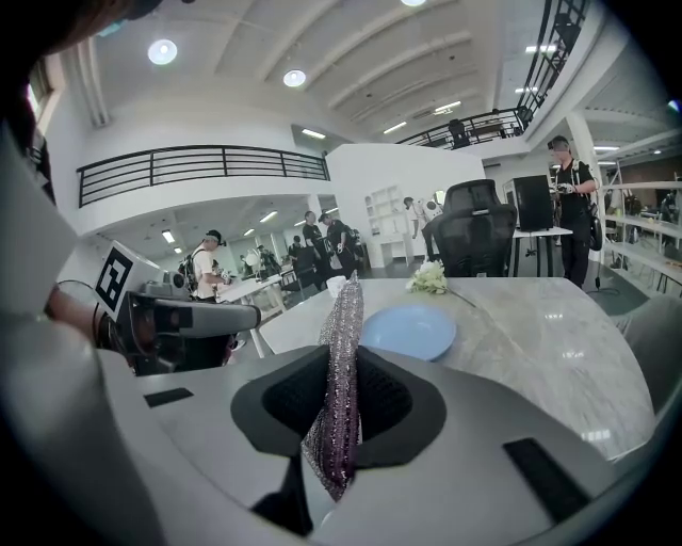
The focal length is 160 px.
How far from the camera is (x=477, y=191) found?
2.119 ft

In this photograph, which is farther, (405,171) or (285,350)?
(405,171)

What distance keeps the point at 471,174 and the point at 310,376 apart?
411.5cm

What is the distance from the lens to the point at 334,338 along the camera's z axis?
10.2cm

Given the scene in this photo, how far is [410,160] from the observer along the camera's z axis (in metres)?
3.162

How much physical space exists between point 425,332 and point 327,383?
15.76 inches

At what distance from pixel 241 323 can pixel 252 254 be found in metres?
1.801

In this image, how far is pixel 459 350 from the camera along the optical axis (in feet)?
0.982

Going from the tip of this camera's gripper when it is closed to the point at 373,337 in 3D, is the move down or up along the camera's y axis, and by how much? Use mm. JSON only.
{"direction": "down", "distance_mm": 144}

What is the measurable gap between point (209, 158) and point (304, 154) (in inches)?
103.54

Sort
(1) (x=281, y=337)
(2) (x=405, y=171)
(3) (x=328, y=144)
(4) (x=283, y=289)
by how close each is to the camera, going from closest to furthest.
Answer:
(1) (x=281, y=337) < (4) (x=283, y=289) < (2) (x=405, y=171) < (3) (x=328, y=144)

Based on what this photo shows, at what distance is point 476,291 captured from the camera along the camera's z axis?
1.630 ft

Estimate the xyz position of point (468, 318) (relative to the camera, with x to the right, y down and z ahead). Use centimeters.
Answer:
(36.2, 14.7, 38.8)

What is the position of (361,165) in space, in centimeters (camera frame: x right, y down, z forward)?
(50.2, -269.6, 388.2)

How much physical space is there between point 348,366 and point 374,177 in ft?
14.525

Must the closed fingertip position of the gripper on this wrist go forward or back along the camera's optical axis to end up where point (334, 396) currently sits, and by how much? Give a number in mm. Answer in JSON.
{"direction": "back", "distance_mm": 21}

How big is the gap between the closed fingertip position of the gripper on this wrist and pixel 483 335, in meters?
0.422

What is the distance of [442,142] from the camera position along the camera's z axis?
357.7 centimetres

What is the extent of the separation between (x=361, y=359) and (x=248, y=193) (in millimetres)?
3913

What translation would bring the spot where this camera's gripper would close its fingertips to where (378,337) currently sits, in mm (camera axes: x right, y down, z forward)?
(108, 145, 323)

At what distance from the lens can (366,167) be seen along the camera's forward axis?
150.69 inches

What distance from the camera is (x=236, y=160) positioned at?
9.045 feet

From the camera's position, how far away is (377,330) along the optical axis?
459 millimetres

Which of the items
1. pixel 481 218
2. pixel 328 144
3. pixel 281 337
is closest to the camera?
pixel 281 337

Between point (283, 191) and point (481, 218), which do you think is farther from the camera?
point (283, 191)

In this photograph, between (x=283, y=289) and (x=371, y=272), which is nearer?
(x=283, y=289)

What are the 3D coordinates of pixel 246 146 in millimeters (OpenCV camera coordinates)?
(-2182, -2738, 2850)
